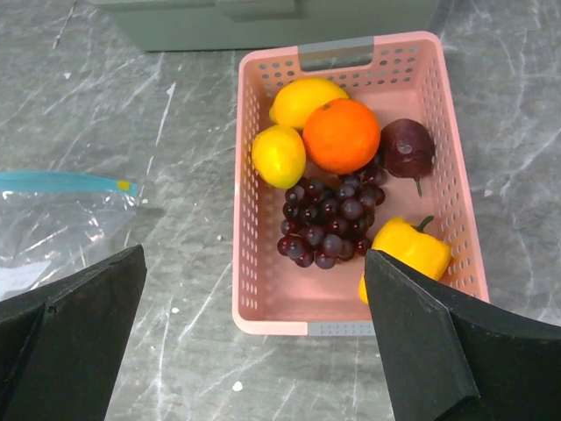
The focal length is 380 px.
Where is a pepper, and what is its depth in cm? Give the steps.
Position in the image: (408, 250)
Edge pixels: (385, 223), (450, 256)
Size in the image = √((450 − 385)² + (256 − 223)²) = 73 px
Real size ≈ 6.1 cm
Depth = focal length × real size / size in the image = 380 × 6.1 / 73 = 31.8 cm
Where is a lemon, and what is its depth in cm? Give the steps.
Position in the image: (279, 154)
Edge pixels: (255, 170), (303, 145)
Size in the image = √((303 − 255)² + (170 − 145)²) = 54 px
Real size ≈ 5.2 cm
Depth = focal length × real size / size in the image = 380 × 5.2 / 54 = 36.6 cm
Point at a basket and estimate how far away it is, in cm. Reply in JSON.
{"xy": [250, 219], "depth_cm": 39.3}
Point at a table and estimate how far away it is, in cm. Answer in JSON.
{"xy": [66, 105], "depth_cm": 54.9}
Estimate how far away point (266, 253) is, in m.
0.425
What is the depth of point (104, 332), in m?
0.114
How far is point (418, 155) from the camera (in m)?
0.381
